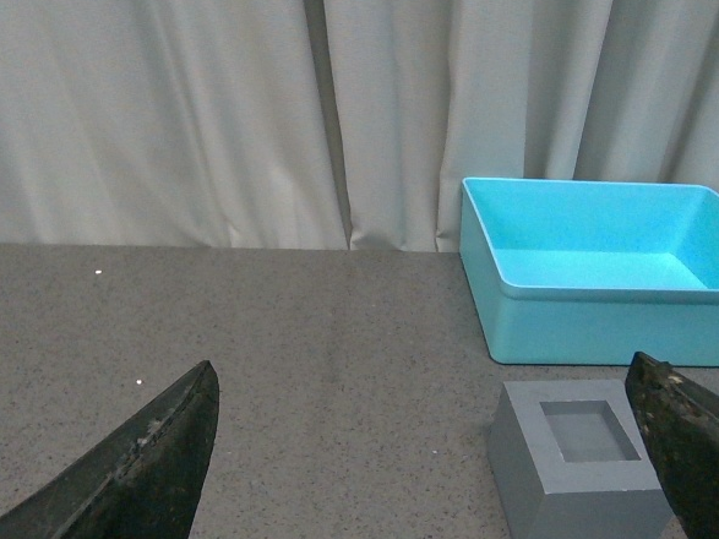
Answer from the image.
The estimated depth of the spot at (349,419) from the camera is 0.423m.
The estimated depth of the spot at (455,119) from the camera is 0.561m.
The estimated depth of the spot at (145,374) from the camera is 0.467m.
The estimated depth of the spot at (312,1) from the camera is 0.521m.
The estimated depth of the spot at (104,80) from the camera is 0.545m.
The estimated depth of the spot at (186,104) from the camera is 0.578m.
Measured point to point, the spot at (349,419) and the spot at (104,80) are 0.451m apart.
